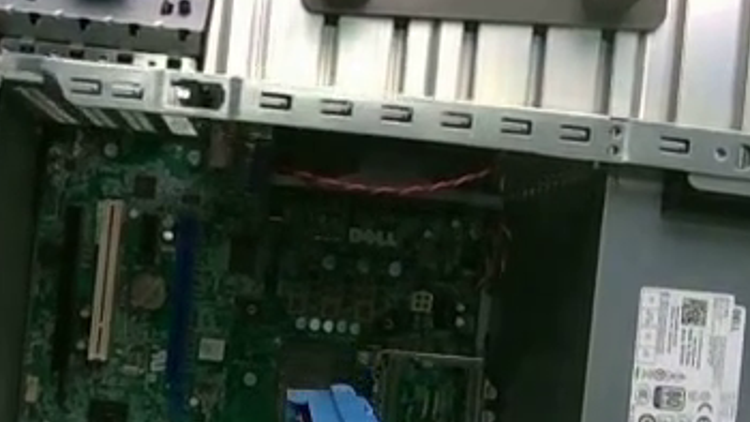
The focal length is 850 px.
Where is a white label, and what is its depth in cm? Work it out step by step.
Location: (688, 341)
Opposite edges: (632, 386), (735, 395)
Size in pixels = sqrt((735 - 632)^2 + (395 - 386)^2) = 103 px
Actual size: about 4.1 cm
Distance from the camera = focal length * actual size / size in pixels = 850 * 4.1 / 103 = 33.8 cm
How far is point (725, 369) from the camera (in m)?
0.326
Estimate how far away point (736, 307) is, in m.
0.326
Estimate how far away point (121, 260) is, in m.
0.451
